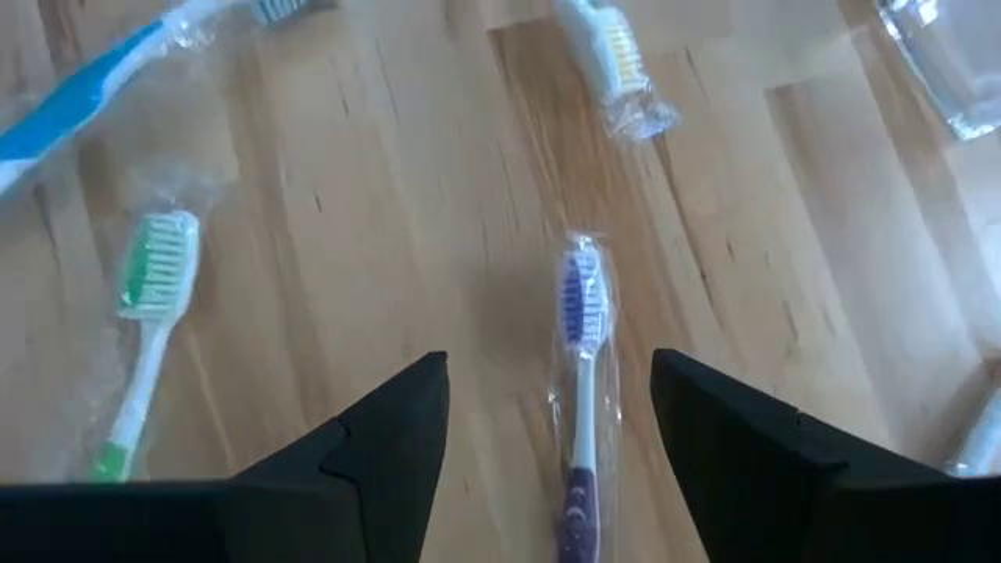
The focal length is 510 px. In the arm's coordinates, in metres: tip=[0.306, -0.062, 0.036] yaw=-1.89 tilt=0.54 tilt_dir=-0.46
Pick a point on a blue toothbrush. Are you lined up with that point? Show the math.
Blue toothbrush: at (74, 103)
Spot straight below the gripper: (533, 367)
Gap right in the image ≈ -0.127 m
Gap up in the image ≈ 0.068 m
Image right, in the arm's axes = (cos(yaw), sin(yaw)) = (cos(-1.89), sin(-1.89)) = (-0.314, -0.949)
Image up, in the arm's axes = (-sin(yaw), cos(yaw)) = (0.949, -0.314)
Move = gap right * image right + gap up * image up = -0.127 * (-0.314, -0.949) + 0.068 * (0.949, -0.314) = (0.104, 0.099) m
Goal = tip + move = (0.306, -0.062) + (0.104, 0.099) = (0.410, 0.037) m
Length of the move = sqrt(0.104^2 + 0.099^2) = 0.144 m
Lined up (within 0.02 m)? 0.144 >= 0.02, so no
